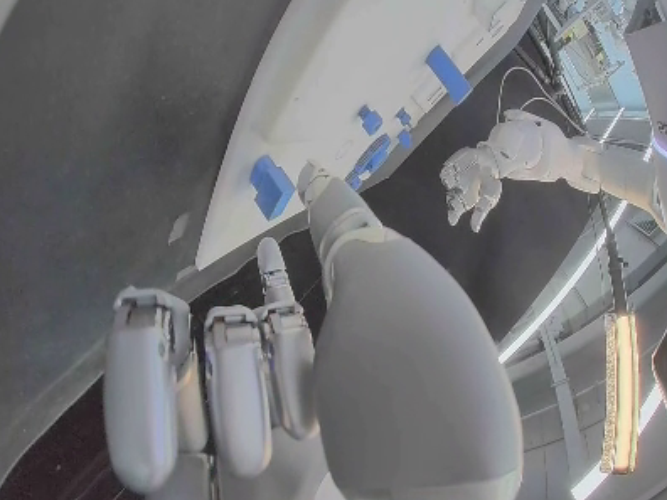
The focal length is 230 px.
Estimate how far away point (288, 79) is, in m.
0.076
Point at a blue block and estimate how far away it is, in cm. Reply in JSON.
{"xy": [273, 186], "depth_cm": 12.1}
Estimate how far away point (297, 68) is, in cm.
7.3
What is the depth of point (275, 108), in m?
0.085
